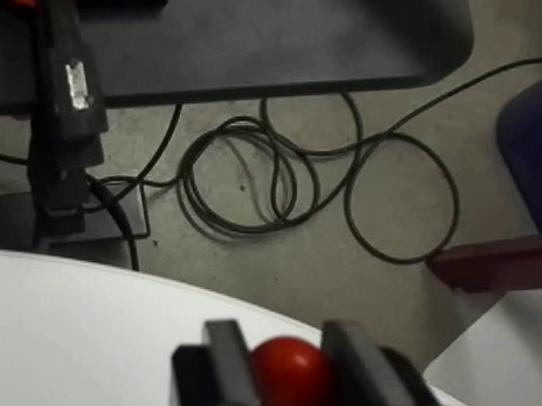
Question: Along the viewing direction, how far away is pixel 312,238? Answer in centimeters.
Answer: The camera is 118.6 centimetres from pixel 312,238.

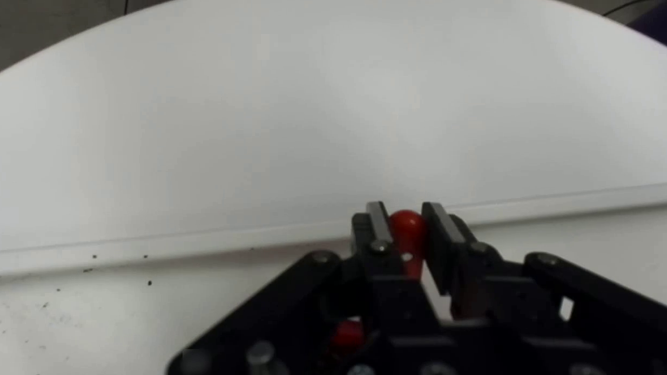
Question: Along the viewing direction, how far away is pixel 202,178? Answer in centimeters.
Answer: The camera is 24.6 centimetres from pixel 202,178.

